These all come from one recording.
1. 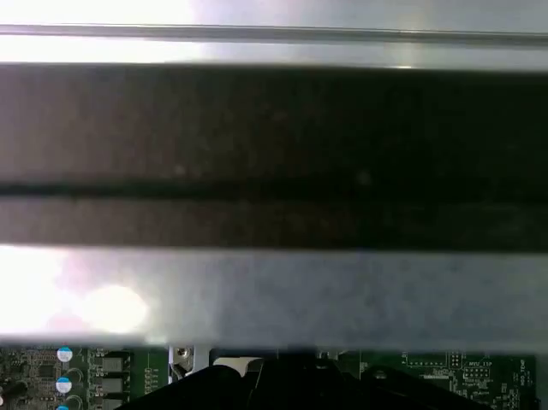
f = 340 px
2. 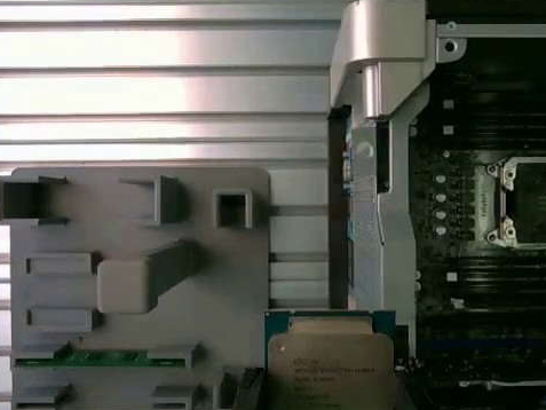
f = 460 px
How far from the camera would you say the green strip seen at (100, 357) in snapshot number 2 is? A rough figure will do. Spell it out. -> Three hundred seventy-five millimetres
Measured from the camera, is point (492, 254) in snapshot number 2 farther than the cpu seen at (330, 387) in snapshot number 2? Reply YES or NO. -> YES
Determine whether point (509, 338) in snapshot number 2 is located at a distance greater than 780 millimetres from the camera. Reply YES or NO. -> NO
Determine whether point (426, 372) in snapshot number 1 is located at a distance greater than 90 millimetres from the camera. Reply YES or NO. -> YES
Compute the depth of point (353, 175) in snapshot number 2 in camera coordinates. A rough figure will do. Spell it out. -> Three hundred twenty-nine millimetres
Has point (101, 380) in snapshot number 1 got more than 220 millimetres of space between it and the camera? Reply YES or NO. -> NO
